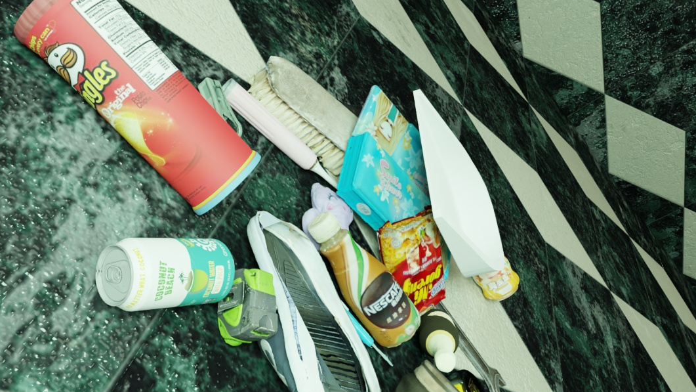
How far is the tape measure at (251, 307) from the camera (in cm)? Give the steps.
Opposite edges: (247, 268), (247, 343)
Actual span ≈ 6.4 cm
Span in pixels = 343 - 268 = 75 px
Focal length ≈ 600 px
Depth = focal length · actual span / span in pixels = 600 · 6.4 / 75 = 51.2 cm
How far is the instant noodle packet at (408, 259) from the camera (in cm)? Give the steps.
Opposite edges: (387, 222), (423, 312)
Actual span ≈ 12.0 cm
Span in pixels = √((423 - 387)² + (312 - 222)²) = 97 px
Depth = focal length · actual span / span in pixels = 600 · 12.0 / 97 = 74.2 cm
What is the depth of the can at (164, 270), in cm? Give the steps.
Opposite edges: (95, 273), (234, 273)
Actual span ≈ 11.0 cm
Span in pixels = 234 - 95 = 139 px
Depth = focal length · actual span / span in pixels = 600 · 11.0 / 139 = 47.5 cm
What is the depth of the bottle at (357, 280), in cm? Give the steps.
Opposite edges: (316, 216), (407, 341)
Actual span ≈ 17.0 cm
Span in pixels = √((407 - 316)² + (341 - 216)²) = 155 px
Depth = focal length · actual span / span in pixels = 600 · 17.0 / 155 = 65.8 cm
